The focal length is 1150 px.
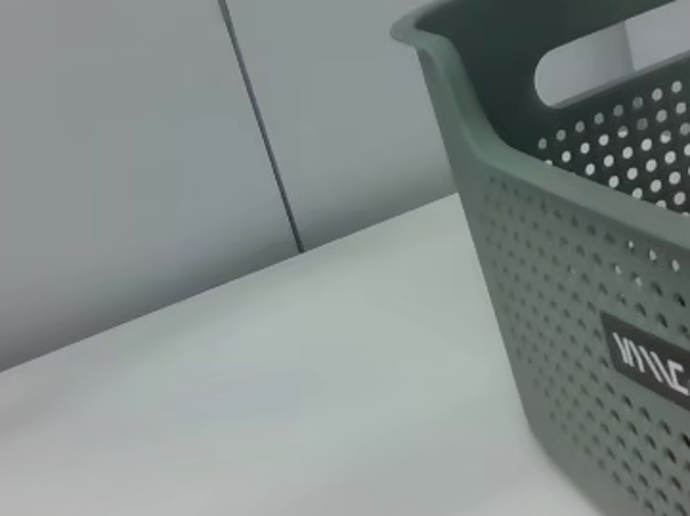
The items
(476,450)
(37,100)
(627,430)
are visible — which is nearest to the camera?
(627,430)

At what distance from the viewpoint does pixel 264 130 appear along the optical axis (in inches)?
31.17

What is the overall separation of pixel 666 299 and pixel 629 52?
56.4 cm

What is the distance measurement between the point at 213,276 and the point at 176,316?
62mm

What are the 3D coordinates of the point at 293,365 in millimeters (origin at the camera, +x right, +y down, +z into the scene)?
(-29, 60, 645)

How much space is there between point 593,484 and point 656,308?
0.448 ft

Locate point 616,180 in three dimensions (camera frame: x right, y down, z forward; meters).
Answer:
(0.123, -0.035, 0.528)

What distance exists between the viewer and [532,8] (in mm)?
489

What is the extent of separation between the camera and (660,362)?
347 mm

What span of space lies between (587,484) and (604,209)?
16.5 centimetres

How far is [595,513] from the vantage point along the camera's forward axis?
461mm

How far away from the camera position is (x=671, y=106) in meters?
0.527

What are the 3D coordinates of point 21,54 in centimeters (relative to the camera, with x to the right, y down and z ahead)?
(-20.4, -12.8, 72.3)

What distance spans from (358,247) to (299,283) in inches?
2.15

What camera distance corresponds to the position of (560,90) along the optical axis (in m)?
0.851

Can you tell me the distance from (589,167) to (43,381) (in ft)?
1.239

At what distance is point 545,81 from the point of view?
0.846 m

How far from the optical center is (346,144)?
2.666 feet

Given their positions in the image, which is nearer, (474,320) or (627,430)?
(627,430)

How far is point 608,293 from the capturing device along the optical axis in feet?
1.182

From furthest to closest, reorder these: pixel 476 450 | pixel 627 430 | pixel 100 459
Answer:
pixel 100 459, pixel 476 450, pixel 627 430

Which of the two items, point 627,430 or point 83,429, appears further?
point 83,429
